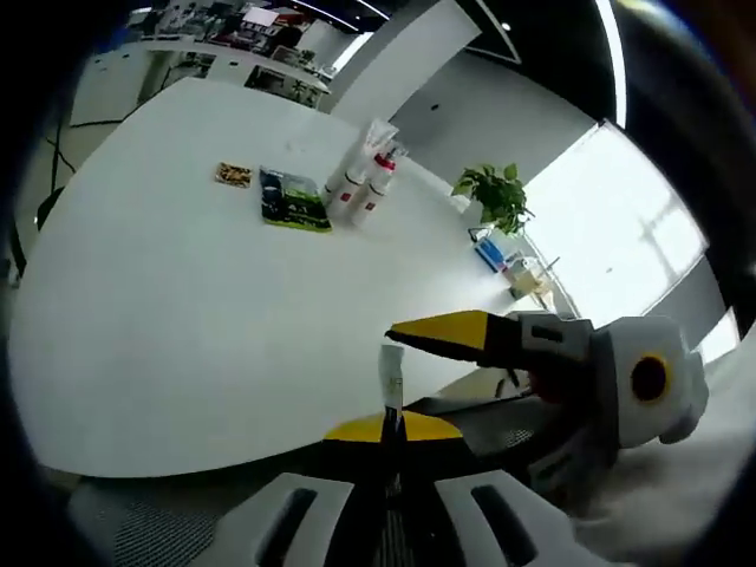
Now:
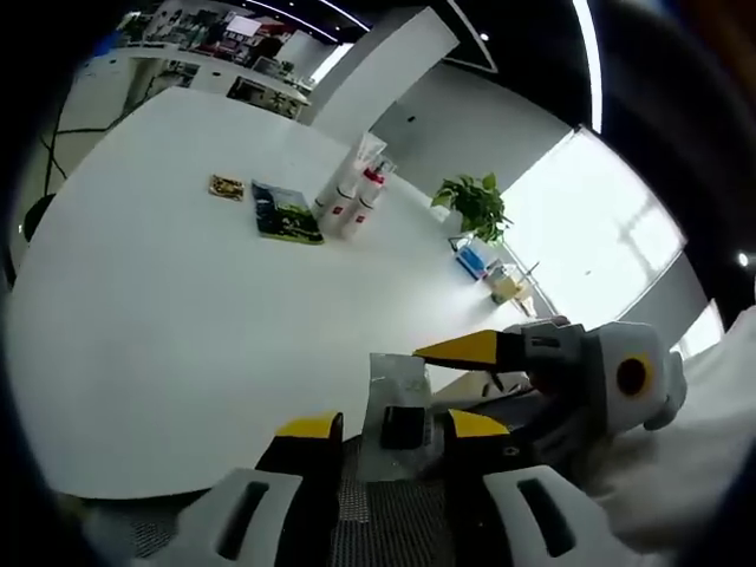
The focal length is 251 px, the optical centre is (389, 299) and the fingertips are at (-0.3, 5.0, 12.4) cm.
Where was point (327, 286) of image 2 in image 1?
[332, 274]
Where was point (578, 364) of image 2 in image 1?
[585, 364]
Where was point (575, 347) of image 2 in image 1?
[583, 345]
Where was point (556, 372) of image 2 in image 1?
[561, 374]
